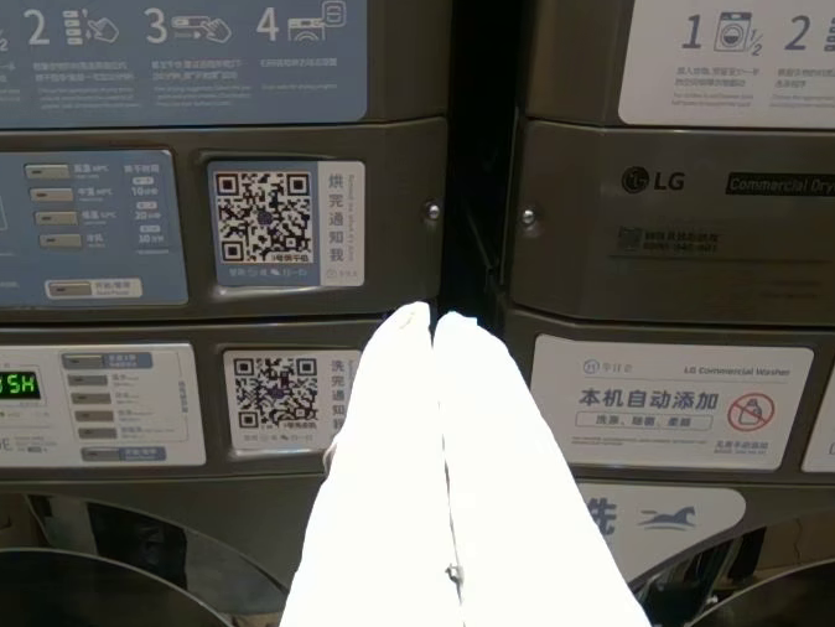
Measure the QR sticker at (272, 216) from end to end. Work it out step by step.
True size ≈ 6.3 cm
Edges: (216, 216), (312, 216)
Size in the image = 312 - 216 = 96 px
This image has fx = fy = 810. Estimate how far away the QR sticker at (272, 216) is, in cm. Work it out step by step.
Depth = focal length · true size / size in the image = 810 · 6.3 / 96 = 53.2 cm
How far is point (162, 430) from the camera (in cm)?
61.5
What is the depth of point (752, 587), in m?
0.689
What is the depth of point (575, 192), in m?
0.525
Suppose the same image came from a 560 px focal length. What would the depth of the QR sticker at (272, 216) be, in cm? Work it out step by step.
Depth = focal length · true size / size in the image = 560 · 6.3 / 96 = 36.8 cm
